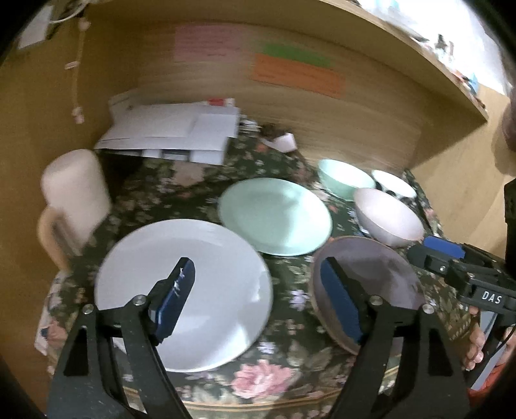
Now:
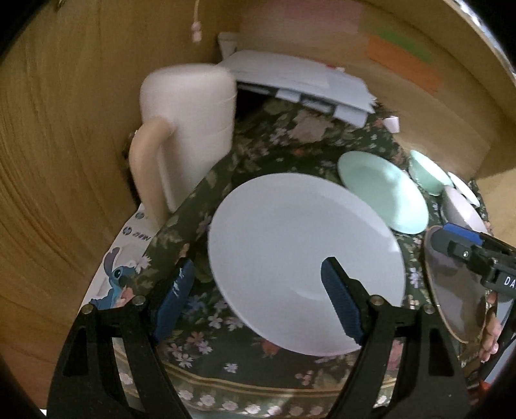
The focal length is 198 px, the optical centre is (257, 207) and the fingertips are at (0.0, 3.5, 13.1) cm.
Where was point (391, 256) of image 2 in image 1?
[258, 283]
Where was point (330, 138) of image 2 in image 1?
[211, 175]
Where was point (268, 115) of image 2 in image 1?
[150, 170]
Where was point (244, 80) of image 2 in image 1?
[116, 148]
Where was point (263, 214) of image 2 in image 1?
[139, 260]
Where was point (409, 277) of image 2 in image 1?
[290, 300]
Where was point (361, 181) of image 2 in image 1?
[249, 209]
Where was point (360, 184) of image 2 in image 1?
[246, 213]
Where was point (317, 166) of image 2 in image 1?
[200, 205]
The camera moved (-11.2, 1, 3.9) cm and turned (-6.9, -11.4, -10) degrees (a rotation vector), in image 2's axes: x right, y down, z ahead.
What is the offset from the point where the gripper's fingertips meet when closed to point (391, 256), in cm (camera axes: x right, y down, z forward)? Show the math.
Same point in image 1: (258, 283)
Lens distortion: too large to triangulate
Estimated depth: about 17.1 cm
Right of the camera: about 14.3 cm
Down from the camera: about 5.2 cm
From the fingertips = (right, down, depth) - fingertips = (14.3, 5.2, 17.1) - (0.0, 3.5, 13.1) = (14.3, 1.7, 4.0) cm
Between the fingers? no
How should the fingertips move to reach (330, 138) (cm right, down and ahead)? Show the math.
Same point in image 1: (211, 175)
Lens distortion: too large to triangulate
Estimated depth: about 27.7 cm
Right of the camera: about 11.2 cm
Down from the camera: about -10.7 cm
From the fingertips = (right, down, depth) - fingertips = (11.2, -10.7, 27.7) - (0.0, 3.5, 13.1) = (11.2, -14.2, 14.6) cm
Between the fingers? no
